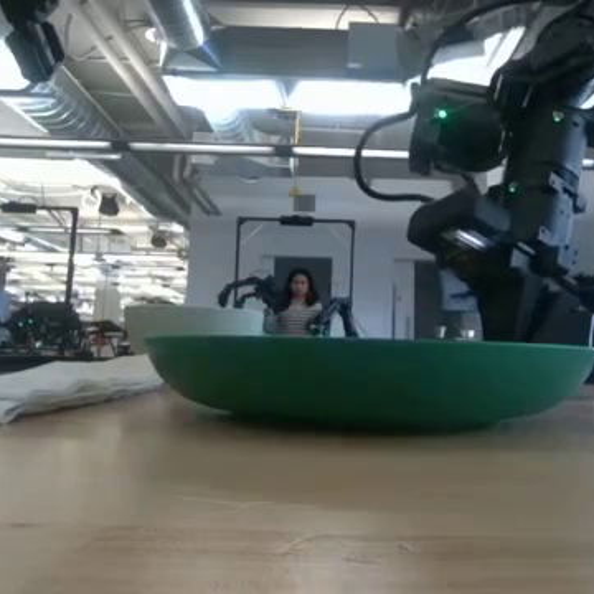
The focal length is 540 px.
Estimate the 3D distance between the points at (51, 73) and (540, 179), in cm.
37.9
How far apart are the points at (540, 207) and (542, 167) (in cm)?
3.1
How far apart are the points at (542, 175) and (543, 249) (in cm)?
5.5
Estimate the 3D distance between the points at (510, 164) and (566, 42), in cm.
9.1
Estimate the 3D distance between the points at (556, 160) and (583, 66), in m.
0.076
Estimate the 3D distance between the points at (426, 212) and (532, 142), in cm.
10.7
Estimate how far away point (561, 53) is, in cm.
38.7
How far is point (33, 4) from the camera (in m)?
0.383
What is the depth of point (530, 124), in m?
0.405
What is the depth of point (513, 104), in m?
0.418
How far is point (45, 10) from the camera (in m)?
0.399
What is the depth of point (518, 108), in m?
0.417
